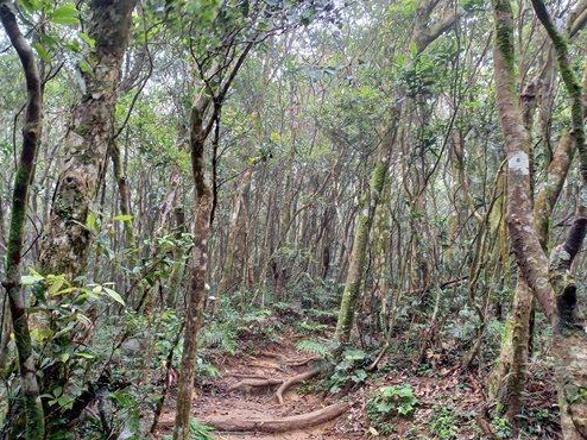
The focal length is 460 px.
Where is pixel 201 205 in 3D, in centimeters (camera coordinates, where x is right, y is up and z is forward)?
(-61, 10, 305)

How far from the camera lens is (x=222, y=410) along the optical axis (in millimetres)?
6281

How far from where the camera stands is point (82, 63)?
205cm

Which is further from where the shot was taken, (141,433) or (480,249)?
(480,249)

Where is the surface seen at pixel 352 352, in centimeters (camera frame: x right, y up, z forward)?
(86, -193, 670)

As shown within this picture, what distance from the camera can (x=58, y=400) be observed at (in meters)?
2.71

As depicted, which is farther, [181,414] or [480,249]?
[480,249]

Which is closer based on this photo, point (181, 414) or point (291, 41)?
point (181, 414)

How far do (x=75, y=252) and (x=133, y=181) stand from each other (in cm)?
1029

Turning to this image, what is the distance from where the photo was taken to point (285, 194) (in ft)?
41.5

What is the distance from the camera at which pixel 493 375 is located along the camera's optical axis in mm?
4620

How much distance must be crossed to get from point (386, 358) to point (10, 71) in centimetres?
809

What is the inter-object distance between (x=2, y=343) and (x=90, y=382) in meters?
1.50

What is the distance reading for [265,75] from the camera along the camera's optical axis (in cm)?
1100

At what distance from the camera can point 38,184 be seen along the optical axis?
17.3ft

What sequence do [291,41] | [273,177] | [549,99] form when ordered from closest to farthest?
[549,99] < [291,41] < [273,177]

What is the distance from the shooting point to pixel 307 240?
13924 mm

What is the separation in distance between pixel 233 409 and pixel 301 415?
1.14 meters

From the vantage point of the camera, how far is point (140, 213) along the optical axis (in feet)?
33.7

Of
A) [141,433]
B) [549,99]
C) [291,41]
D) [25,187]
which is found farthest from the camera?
[291,41]

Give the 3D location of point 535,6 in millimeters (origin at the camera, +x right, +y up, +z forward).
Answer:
(1473, 1299, 2761)

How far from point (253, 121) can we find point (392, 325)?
4779 millimetres

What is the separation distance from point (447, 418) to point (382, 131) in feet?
16.3
